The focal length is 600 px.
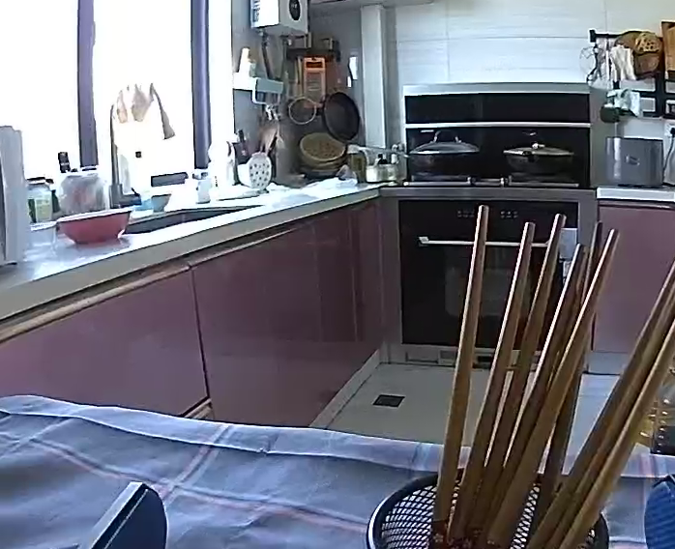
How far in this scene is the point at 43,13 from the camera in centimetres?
152.8

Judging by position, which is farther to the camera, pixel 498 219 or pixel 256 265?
pixel 498 219

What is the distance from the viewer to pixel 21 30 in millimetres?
1460

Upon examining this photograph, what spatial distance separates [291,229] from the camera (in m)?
1.74

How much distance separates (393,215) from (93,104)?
1.28 metres

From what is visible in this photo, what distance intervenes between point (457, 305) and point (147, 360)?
5.342 ft

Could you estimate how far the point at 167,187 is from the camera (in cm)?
204.6

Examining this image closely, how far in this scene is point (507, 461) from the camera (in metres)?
0.23

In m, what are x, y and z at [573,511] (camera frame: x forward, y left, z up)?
(0.193, -0.086, -0.087)

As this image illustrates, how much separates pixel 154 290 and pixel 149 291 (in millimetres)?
14

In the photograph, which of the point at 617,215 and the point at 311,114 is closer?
the point at 617,215

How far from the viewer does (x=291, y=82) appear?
2.78 meters

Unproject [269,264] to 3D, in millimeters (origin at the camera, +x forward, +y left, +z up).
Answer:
(1594, 184, 28)

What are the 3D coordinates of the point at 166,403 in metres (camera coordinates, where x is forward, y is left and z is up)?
(1.136, 0.345, -0.252)

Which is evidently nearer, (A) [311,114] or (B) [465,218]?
(B) [465,218]

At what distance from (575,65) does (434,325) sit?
1425 millimetres

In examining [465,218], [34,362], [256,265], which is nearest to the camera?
[34,362]

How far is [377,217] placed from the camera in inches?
97.96

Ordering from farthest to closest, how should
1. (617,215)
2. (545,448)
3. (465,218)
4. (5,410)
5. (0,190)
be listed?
(465,218)
(617,215)
(0,190)
(5,410)
(545,448)

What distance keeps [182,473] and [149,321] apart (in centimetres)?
72.0

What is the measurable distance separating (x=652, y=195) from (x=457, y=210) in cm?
79.2

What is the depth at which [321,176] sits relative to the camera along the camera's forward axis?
2.85 metres

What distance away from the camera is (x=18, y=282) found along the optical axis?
808 mm
